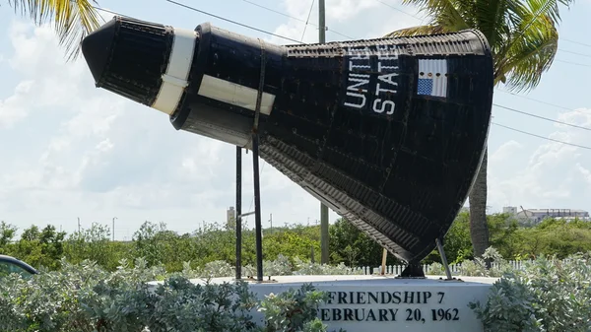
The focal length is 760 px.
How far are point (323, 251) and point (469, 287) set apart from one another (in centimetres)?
1012

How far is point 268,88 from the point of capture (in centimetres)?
666

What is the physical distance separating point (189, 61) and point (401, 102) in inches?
76.5

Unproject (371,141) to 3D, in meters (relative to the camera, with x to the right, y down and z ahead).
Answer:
(0.69, -0.22, 6.89)

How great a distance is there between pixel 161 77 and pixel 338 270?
4.47 metres

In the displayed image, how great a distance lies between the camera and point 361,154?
22.7 feet

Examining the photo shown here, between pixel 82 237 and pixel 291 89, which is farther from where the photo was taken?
pixel 82 237

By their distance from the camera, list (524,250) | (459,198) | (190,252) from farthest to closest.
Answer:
1. (524,250)
2. (190,252)
3. (459,198)

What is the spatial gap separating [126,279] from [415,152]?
2.84 m

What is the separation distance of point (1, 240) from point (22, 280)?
38.4ft

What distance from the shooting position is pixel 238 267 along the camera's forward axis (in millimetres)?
7316

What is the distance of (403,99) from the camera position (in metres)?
6.91

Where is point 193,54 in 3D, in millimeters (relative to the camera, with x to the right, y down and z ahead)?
(-870, -950, 6473)

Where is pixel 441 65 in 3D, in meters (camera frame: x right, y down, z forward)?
(1.37, -0.94, 7.11)

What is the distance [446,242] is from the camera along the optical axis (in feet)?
70.9

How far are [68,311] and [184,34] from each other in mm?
2535

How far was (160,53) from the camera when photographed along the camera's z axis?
21.0 feet

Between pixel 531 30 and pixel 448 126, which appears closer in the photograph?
pixel 448 126

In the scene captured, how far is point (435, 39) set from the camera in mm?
7387

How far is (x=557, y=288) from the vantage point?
6.54 meters

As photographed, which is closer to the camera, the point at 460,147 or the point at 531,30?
the point at 460,147

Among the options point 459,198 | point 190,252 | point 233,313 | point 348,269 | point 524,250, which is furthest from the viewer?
point 524,250

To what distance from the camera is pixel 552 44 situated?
16297mm
